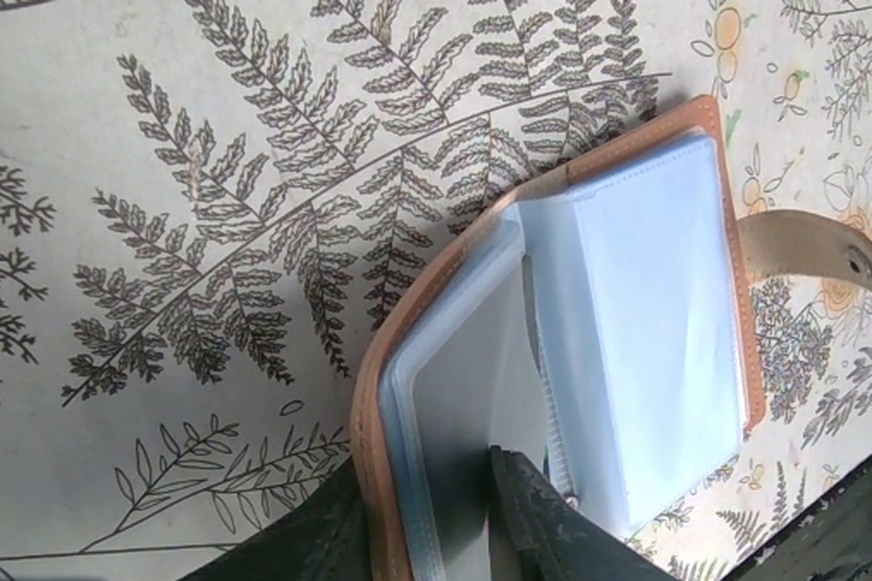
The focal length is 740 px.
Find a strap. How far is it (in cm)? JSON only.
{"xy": [793, 241], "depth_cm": 22.4}
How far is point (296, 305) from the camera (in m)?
0.140
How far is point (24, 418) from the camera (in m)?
0.115
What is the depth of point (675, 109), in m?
0.193
